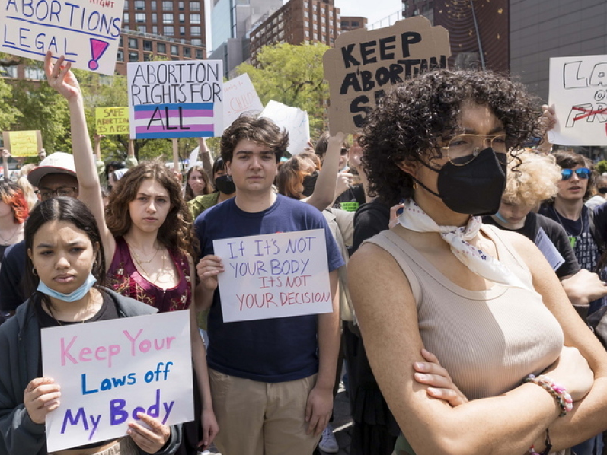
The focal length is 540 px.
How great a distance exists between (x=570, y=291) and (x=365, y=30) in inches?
79.5

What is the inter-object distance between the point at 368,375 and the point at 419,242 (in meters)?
1.98

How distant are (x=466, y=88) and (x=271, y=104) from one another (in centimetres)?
489

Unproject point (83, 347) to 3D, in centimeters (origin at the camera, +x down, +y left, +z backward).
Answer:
(43, 78, -187)

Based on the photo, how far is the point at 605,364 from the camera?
167cm

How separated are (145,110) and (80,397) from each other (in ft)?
11.0

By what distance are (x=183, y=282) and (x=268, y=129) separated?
91 cm

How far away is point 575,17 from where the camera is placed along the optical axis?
48458 mm

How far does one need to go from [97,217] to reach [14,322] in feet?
2.58

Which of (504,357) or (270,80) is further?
(270,80)

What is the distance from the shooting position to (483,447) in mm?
1369

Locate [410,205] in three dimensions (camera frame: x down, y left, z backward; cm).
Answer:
(-7, -32, -168)

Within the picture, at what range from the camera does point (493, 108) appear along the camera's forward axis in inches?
64.2

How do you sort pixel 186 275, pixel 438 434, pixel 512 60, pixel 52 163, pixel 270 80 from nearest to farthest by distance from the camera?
1. pixel 438 434
2. pixel 186 275
3. pixel 52 163
4. pixel 270 80
5. pixel 512 60

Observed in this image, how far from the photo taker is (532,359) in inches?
60.2

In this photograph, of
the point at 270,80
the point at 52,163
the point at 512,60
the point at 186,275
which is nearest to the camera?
the point at 186,275

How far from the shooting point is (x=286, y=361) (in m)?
2.70

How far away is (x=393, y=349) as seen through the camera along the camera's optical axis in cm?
144

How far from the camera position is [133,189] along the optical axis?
271cm

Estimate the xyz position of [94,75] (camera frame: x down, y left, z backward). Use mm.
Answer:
(-12469, 17109, -43082)

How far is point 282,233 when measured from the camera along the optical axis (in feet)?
8.63

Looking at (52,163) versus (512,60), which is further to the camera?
(512,60)

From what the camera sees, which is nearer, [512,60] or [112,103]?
[112,103]
